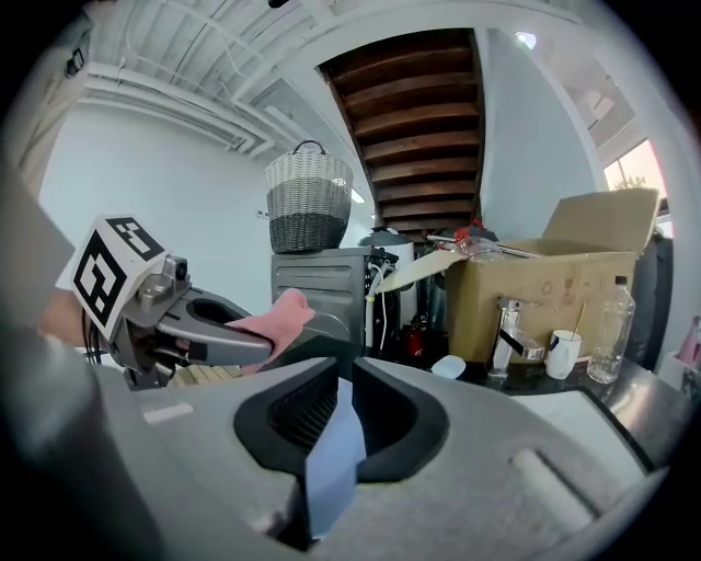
Q: I want the one farther from the camera, the spot at x=207, y=351 or the spot at x=354, y=162.
A: the spot at x=354, y=162
Q: Would the spot at x=202, y=259 be more than 3 meters from the camera in this shot? Answer yes or no.
A: no
Q: The spot at x=207, y=351 to the spot at x=195, y=325, how far in meters?
A: about 0.023 meters
Q: Would you say the spot at x=195, y=325 lies more than 0.05 meters from where the camera is? Answer yes or no.
A: yes
Q: Order the spot at x=367, y=344 and the spot at x=285, y=335 by distance to the camera: which is closest?
A: the spot at x=285, y=335
Q: How much distance lies between the spot at x=202, y=259 and the spot at x=285, y=335, point to point in meters?
A: about 1.934 meters
Q: Determine whether the spot at x=317, y=375 is positioned at a distance of less than 0.065 meters from the camera. Answer yes or no.
A: no
